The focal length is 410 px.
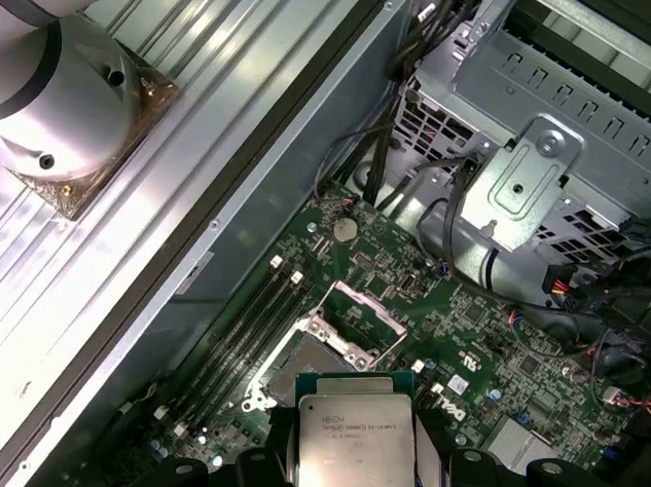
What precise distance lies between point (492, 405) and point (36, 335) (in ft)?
1.300

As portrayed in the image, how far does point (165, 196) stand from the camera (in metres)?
0.372

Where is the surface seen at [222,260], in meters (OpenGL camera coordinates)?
(-0.065, -0.011, -0.256)

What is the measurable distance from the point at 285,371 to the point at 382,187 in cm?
17.5

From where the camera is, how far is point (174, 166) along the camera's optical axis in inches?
14.79

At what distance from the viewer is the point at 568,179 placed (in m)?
0.256

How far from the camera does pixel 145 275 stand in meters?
0.186

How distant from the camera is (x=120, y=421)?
28.7 centimetres

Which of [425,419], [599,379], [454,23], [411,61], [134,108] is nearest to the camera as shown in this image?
[425,419]

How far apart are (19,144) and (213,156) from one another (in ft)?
0.490

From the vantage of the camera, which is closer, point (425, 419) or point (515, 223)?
point (425, 419)

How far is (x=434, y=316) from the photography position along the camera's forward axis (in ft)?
1.068

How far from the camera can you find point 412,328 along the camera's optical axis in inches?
12.80

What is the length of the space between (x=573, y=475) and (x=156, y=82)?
409 mm

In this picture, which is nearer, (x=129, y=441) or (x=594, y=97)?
(x=594, y=97)

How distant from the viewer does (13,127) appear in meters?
0.296

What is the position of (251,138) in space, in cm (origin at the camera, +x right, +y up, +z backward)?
(-3.5, 5.0, -19.4)

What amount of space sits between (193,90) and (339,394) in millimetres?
336

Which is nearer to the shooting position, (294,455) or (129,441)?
(294,455)

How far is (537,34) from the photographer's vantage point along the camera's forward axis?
26.5 cm

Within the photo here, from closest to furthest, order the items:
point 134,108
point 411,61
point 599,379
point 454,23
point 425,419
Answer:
point 425,419 < point 454,23 < point 411,61 < point 599,379 < point 134,108

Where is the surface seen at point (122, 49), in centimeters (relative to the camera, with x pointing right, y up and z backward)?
(-18.8, 18.0, -37.6)

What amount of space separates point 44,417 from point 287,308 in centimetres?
18.0
